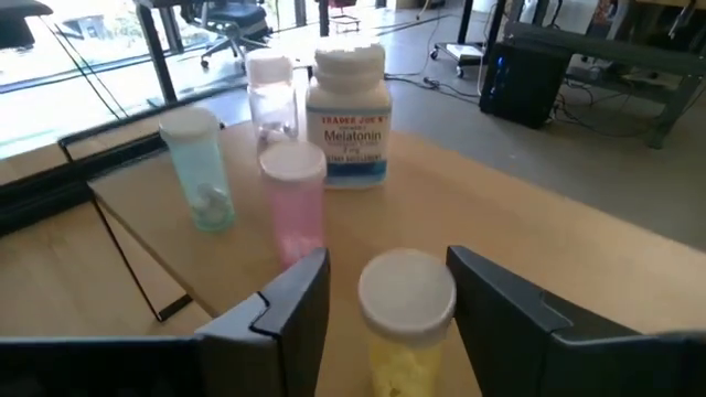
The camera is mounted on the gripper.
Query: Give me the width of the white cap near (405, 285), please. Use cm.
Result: about 2.3cm
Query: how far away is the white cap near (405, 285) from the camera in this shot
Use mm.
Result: about 88mm
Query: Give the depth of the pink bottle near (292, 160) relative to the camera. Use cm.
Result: about 14.0cm
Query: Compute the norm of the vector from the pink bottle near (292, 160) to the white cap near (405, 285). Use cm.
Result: about 7.4cm
